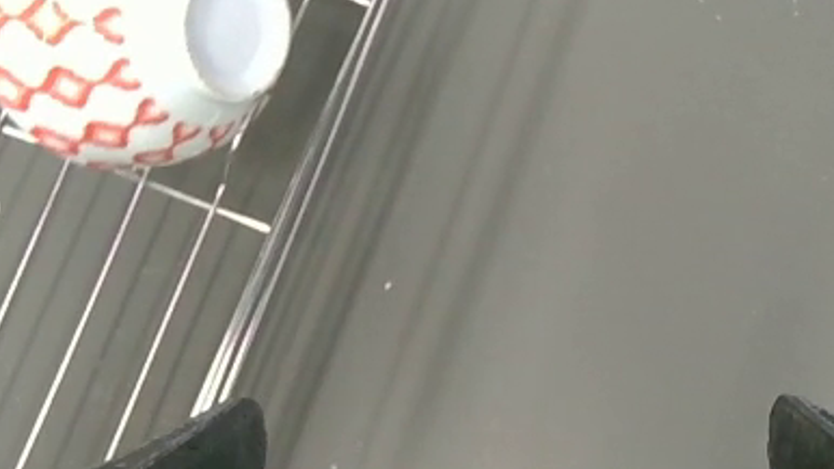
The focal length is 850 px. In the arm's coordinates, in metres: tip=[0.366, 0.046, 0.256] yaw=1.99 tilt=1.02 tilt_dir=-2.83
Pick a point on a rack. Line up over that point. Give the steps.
Rack: pixel (48, 310)
Going straight down, the gripper lands at: (424, 418)
Gap right in the image ≈ -0.160 m
Gap up in the image ≈ 0.044 m
Image right, in the arm's axes = (cos(yaw), sin(yaw)) = (cos(1.99), sin(1.99)) = (-0.407, 0.913)
Image up, in the arm's axes = (-sin(yaw), cos(yaw)) = (-0.913, -0.407)
Move = gap right * image right + gap up * image up = -0.160 * (-0.407, 0.913) + 0.044 * (-0.913, -0.407) = (0.025, -0.164) m
New position = tip + move = (0.366, 0.046) + (0.025, -0.164) = (0.391, -0.118) m
Distance to move = sqrt(0.025^2 + (-0.164)^2) = 0.166 m
Lined up already (within 0.02 m)? 0.166 >= 0.02, so no
